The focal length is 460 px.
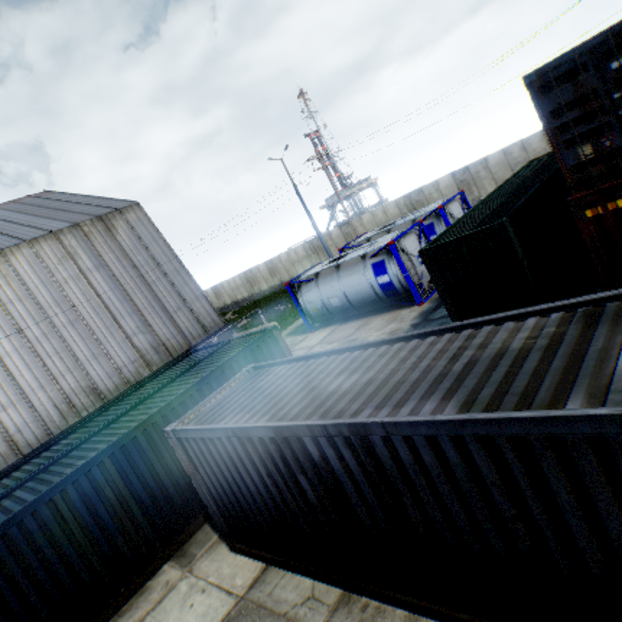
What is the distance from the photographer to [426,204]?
3589 centimetres

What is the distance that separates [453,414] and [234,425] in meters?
3.89

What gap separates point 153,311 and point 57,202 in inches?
497

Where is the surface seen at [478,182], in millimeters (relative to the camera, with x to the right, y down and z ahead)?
(11500, -8953, 33063)

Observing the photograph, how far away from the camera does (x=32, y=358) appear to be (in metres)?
21.3

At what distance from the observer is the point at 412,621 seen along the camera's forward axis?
255 inches

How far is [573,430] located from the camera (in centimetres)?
404

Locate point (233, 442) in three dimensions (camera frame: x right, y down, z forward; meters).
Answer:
(-1.32, 2.19, 7.69)

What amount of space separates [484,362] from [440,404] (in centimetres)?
86

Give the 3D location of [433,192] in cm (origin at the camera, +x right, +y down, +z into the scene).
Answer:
(902, -885, 3519)

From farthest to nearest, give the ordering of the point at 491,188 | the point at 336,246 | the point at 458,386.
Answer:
the point at 336,246, the point at 491,188, the point at 458,386

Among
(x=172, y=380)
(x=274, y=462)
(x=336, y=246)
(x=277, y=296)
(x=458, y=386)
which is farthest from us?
(x=277, y=296)

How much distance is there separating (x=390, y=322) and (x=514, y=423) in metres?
15.6

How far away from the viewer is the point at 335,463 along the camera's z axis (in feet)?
20.5

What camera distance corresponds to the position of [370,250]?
20.4 metres

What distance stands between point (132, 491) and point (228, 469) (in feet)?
11.5

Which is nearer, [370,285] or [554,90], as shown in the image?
[554,90]

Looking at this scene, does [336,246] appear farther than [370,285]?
Yes

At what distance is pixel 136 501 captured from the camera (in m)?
10.3

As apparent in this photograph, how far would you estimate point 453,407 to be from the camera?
514 cm

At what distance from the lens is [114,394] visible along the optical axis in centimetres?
2293

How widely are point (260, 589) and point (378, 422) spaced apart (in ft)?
16.5

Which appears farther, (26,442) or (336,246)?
(336,246)
